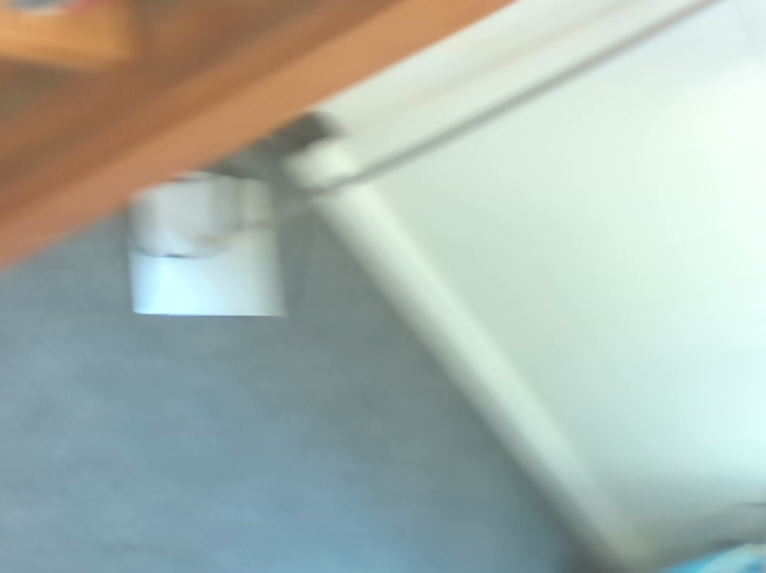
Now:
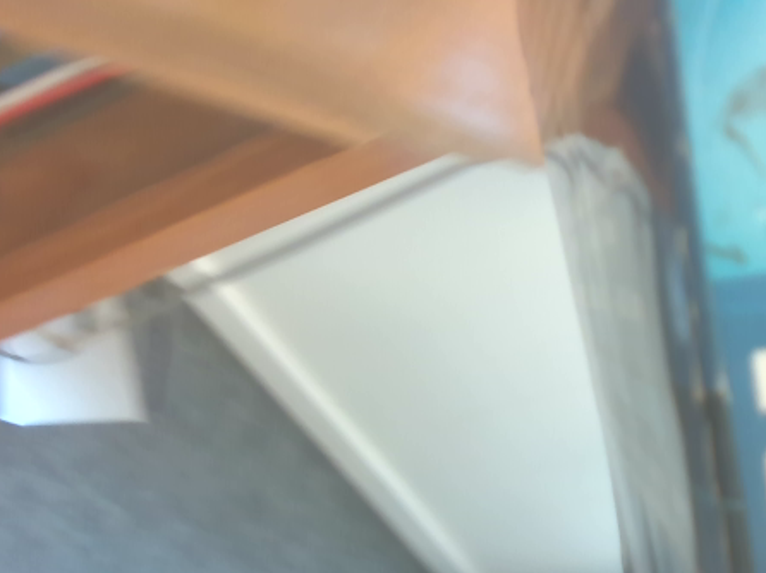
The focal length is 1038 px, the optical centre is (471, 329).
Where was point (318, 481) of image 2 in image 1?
[435, 387]
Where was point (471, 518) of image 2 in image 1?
[585, 429]
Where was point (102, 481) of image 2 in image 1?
[231, 376]
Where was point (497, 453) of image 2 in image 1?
[611, 364]
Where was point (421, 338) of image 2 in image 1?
[536, 247]
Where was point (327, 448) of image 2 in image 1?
[443, 356]
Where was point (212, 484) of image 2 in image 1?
[333, 385]
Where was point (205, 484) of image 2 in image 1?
[327, 385]
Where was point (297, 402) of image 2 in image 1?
[415, 310]
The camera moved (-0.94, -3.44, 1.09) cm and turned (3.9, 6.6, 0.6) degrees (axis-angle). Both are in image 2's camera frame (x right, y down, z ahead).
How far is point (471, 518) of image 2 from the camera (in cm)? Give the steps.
Match in image 1: (585, 429)
Lens distortion: small
Corrected for the turn = (585, 429) rotated by (-3.9, -6.6, -0.6) degrees = (467, 500)
Shift in y = 500 − 518 = -18 px
Pixels from centre = 500 − 329 = 171 px
Depth = (focal length × move down − pixels from centre × move ahead) ÷ shift = (1038 × (-3.44) − 171 × 1.09) ÷ (-18) = (-3570.72 − 186.39) ÷ (-18) = -3757.11 ÷ (-18) = 208.7 cm
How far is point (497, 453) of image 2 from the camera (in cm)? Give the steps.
Match in image 1: (611, 364)
Lens distortion: small
Corrected for the turn = (611, 364) rotated by (-3.9, -6.6, -0.6) degrees = (492, 434)
Shift in y = 434 − 453 = -19 px
Pixels from centre = 434 − 329 = 105 px
Depth = (focal length × move down − pixels from centre × move ahead) ÷ shift = (1038 × (-3.44) − 105 × 1.09) ÷ (-19) = (-3570.72 − 114.45) ÷ (-19) = -3685.17 ÷ (-19) = 194.0 cm
